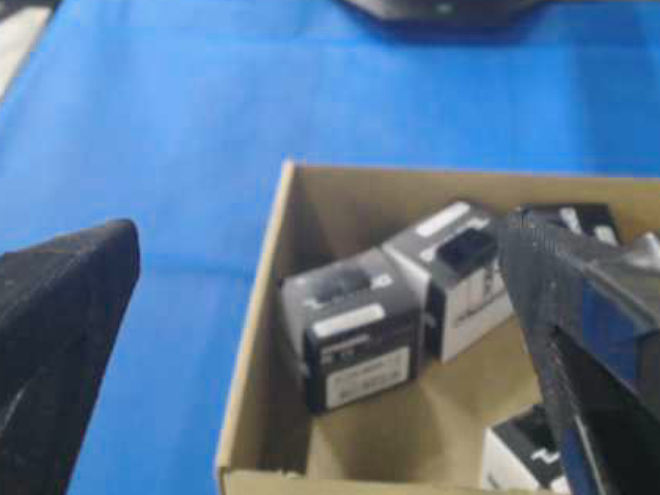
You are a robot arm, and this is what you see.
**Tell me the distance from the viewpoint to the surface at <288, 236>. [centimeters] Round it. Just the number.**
53

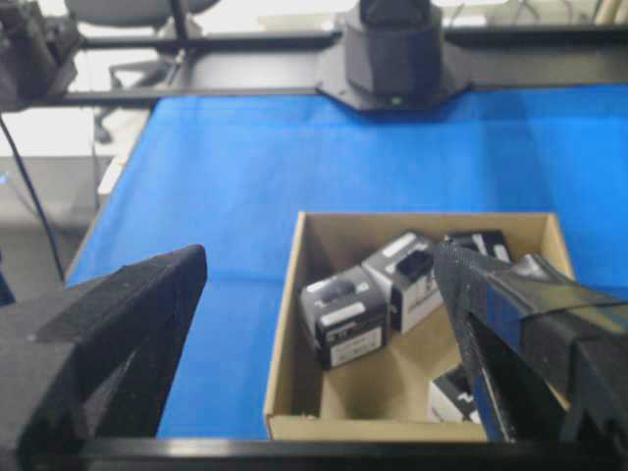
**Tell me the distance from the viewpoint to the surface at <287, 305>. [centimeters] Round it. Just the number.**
47

